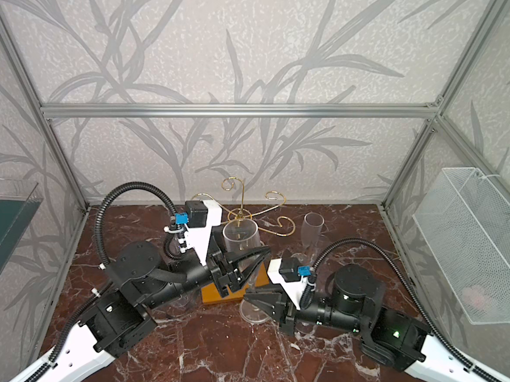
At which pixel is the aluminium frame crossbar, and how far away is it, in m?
(396, 110), 0.955 m
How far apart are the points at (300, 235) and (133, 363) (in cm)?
59.3
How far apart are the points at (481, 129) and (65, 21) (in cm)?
110.8
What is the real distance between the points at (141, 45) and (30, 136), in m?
0.429
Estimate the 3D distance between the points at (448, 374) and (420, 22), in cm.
83.9
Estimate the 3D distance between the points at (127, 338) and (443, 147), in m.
1.054
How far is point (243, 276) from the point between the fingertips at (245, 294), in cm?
12.3
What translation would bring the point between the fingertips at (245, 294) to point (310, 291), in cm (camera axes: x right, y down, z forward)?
9.7, -2.2, -9.3
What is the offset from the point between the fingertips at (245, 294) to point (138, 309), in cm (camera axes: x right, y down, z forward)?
-16.2, -0.8, -15.4
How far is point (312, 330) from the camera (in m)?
0.921
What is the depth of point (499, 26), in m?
0.781
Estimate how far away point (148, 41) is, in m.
0.845
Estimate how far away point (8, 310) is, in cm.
85.3
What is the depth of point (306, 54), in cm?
87.2
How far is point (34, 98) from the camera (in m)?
0.916
